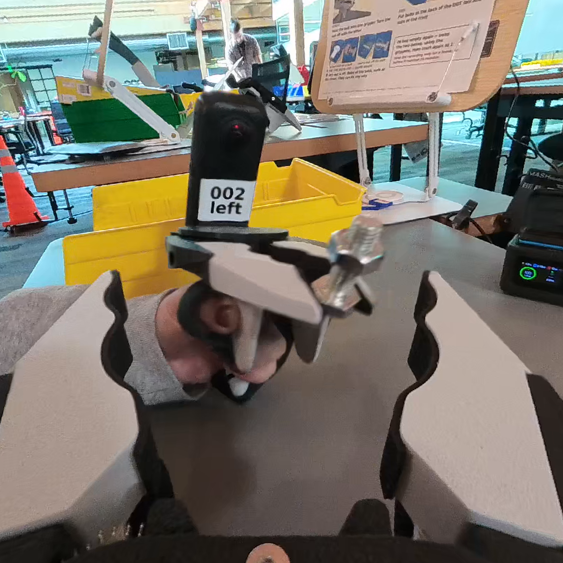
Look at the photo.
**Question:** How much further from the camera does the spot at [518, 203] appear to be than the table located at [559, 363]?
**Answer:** 294 mm.

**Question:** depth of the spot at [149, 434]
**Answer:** 78 mm.

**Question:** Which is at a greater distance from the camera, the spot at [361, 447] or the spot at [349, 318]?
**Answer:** The spot at [349, 318].

